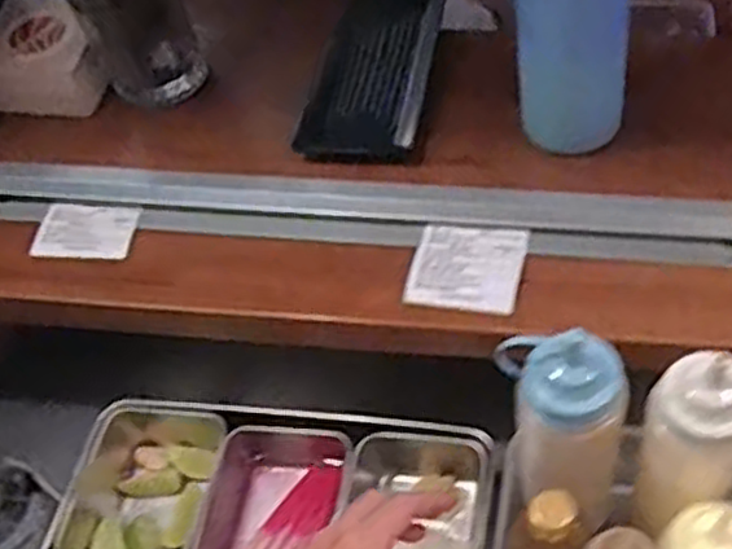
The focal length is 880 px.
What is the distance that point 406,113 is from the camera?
75.0 cm

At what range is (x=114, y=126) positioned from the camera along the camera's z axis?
0.85 meters

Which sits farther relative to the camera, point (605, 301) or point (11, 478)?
point (11, 478)

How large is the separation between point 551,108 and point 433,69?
0.14 m

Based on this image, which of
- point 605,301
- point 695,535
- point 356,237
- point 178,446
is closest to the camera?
point 695,535

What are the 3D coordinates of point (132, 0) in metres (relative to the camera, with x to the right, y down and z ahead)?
(-0.185, -0.221, 0.775)

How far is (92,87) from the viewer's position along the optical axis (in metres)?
0.83

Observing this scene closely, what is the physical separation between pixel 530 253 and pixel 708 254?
12.9 cm

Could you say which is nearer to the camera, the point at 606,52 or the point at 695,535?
the point at 695,535

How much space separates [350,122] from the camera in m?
0.75

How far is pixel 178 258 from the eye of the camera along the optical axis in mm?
712

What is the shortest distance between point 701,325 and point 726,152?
159 millimetres

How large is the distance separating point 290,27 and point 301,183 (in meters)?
0.83

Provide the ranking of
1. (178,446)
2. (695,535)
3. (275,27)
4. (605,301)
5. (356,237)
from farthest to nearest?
(275,27) > (178,446) > (356,237) > (605,301) > (695,535)

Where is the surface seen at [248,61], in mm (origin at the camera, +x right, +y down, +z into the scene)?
(-167, -310, 1368)

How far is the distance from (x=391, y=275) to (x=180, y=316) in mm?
163

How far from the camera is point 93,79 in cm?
82.7

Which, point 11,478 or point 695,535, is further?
point 11,478

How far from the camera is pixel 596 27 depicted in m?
0.63

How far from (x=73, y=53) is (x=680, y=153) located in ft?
1.74

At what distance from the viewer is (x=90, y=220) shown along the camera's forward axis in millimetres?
753

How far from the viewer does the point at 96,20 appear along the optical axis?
77.4cm

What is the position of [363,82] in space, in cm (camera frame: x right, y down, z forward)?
(0.1, -16.1, 76.9)
